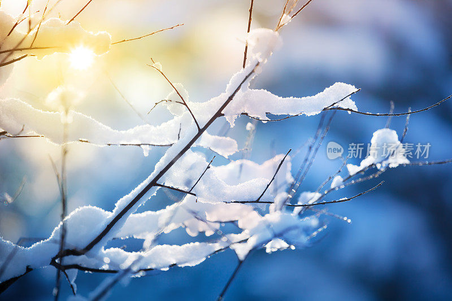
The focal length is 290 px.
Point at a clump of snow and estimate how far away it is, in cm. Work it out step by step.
Location: (382, 152)
Edges: (348, 173), (400, 142)
Size in pixels = √((400 − 348)² + (173 − 142)²) = 61 px
Actual size ≈ 5.3 cm
Distance = focal length × actual size / size in pixels = 290 × 5.3 / 61 = 25.2 cm
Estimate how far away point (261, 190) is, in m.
0.24
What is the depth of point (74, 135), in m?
0.23
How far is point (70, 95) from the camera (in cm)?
21.4
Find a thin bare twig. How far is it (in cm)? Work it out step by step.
Location: (314, 203)
Edges: (225, 202), (382, 184)
Size in pixels = √((382 − 225)² + (202 − 184)²) = 158 px
Actual size ≈ 12.2 cm
Distance = focal length × actual size / size in pixels = 290 × 12.2 / 158 = 22.4 cm
